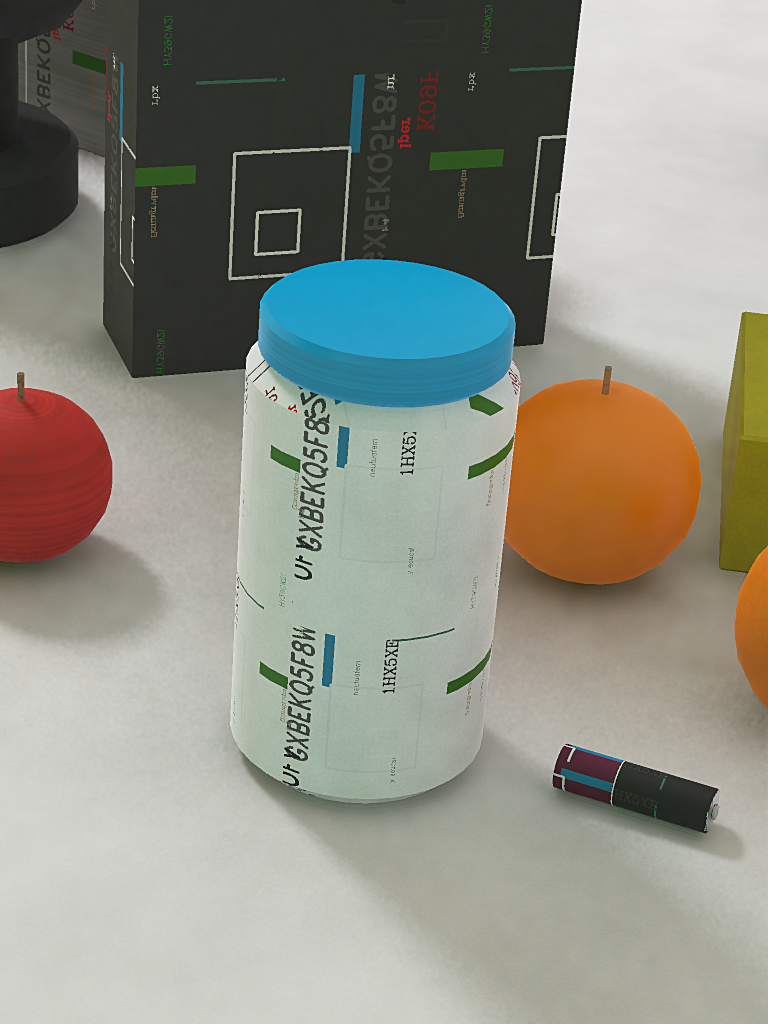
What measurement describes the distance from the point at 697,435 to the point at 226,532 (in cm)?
21.5

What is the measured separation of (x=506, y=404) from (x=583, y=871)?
14.3 centimetres

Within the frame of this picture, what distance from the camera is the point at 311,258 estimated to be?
956 millimetres

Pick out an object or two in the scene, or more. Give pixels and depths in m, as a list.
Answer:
- battery [636,788]: 0.705 m

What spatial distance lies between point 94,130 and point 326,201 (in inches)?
10.66

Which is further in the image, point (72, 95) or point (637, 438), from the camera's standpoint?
point (72, 95)

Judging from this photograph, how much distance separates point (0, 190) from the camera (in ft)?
3.442

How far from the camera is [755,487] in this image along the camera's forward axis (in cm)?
83.0

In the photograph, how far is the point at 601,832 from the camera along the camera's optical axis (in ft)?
2.305

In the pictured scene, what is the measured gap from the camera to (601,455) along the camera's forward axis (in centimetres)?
79.1

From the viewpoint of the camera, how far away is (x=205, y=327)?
37.60 inches

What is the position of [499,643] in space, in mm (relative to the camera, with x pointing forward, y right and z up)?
(794, 40, -45)

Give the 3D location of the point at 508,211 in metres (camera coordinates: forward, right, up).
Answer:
(0.976, 0.053, 0.128)

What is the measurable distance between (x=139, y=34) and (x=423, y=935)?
15.61 inches

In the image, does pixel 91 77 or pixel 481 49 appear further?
pixel 91 77

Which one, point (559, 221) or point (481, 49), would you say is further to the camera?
point (559, 221)

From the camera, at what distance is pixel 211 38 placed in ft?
2.936

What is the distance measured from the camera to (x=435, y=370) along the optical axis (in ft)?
2.085
